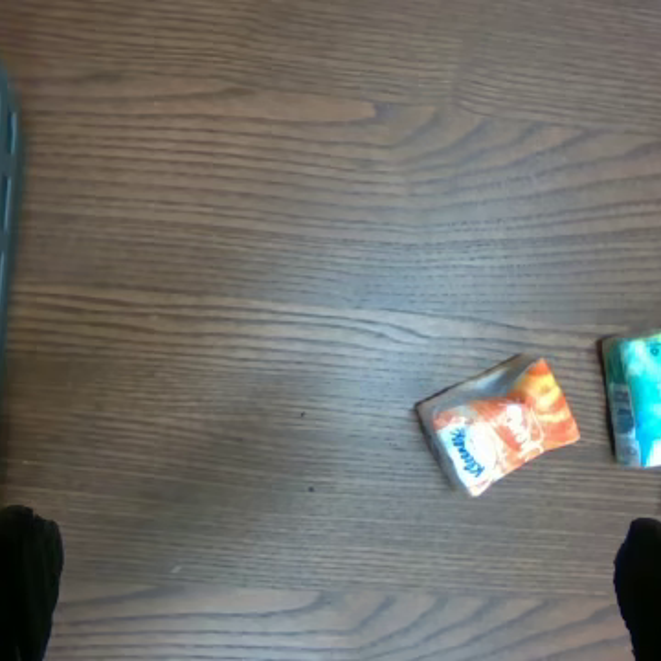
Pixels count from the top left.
Input: Relative to the point where the closed fingertips meet, find the position of the small orange packet along the camera axes x right, y down, z forward. Give the answer in centimetres.
Output: [8.9, 1.3, 22.1]
